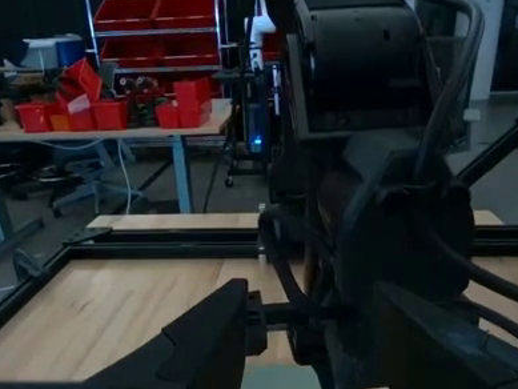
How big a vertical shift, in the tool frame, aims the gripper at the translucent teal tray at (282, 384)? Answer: Down: 18.6 cm
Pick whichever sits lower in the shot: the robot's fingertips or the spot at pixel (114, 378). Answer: The spot at pixel (114, 378)
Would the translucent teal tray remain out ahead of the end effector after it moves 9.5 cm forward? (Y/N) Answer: Y
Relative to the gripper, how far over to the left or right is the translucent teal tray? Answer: Left: 0.7 cm
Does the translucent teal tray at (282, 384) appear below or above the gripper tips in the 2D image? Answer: Below
